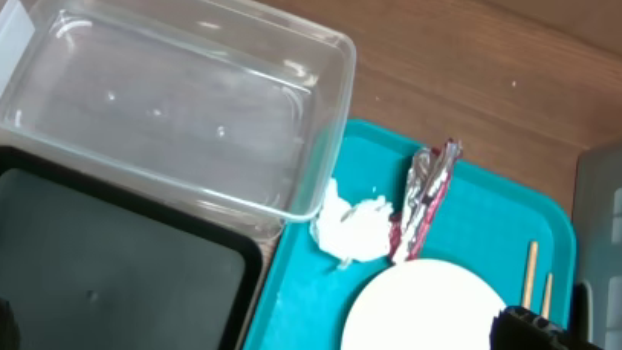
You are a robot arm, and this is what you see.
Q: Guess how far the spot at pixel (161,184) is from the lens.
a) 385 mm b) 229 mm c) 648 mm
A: a) 385 mm
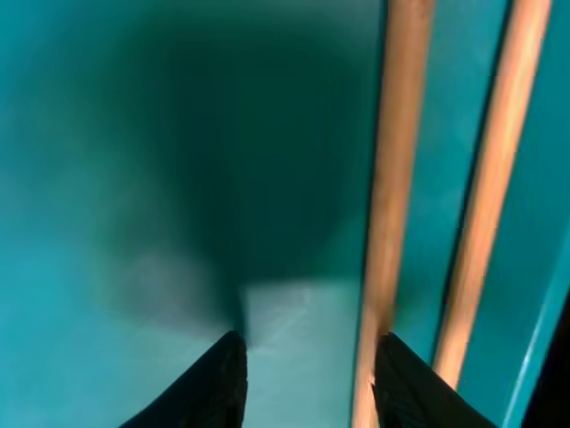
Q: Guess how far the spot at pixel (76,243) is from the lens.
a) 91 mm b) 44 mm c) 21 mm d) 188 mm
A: a) 91 mm
